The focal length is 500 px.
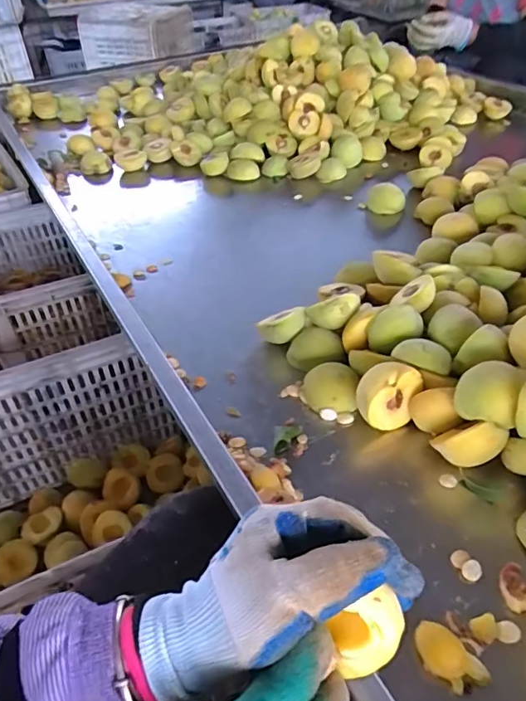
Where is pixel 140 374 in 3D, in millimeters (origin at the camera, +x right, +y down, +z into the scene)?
(-197, 39, 803)

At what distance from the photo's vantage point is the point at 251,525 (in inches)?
10.14

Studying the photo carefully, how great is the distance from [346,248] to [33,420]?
0.56m

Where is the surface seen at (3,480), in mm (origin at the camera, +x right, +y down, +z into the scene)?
(-420, 211, 805)

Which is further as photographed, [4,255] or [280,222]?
[4,255]

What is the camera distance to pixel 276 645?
0.23 metres

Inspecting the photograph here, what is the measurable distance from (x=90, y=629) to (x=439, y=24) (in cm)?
142.7

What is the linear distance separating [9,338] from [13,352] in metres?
0.03

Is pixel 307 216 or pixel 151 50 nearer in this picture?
pixel 307 216

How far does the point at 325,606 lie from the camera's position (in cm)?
22.5

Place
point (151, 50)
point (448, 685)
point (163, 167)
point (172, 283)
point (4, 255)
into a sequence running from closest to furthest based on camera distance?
point (448, 685) < point (172, 283) < point (163, 167) < point (4, 255) < point (151, 50)

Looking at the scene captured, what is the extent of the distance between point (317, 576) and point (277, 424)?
265 millimetres

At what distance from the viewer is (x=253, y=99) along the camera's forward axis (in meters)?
0.97

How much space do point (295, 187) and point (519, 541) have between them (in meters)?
0.67

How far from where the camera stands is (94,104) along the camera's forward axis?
116.6cm

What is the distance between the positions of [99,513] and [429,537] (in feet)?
1.79

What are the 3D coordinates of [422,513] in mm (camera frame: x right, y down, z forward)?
(135, 138, 426)

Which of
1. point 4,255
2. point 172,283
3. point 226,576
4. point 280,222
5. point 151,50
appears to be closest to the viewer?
point 226,576

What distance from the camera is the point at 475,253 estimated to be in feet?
2.13

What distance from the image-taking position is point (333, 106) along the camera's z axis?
0.99m

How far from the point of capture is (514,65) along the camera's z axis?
1.31 m

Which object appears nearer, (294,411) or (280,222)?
(294,411)

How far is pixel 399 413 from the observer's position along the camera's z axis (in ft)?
1.58
